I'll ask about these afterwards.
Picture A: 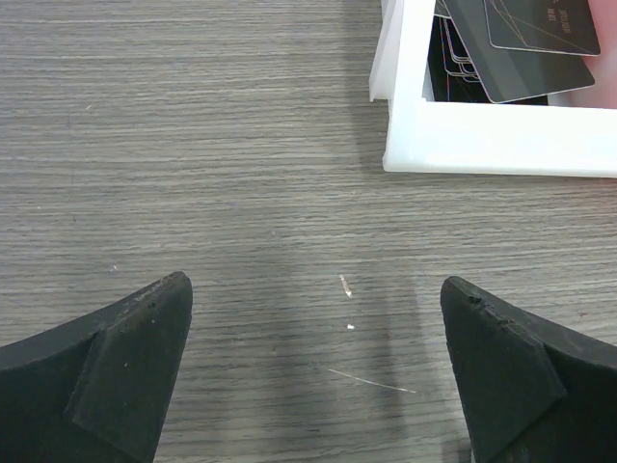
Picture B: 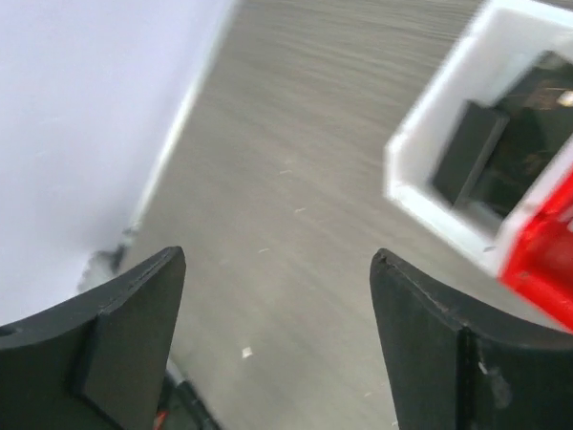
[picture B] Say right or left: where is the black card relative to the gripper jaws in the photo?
right
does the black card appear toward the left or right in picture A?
right
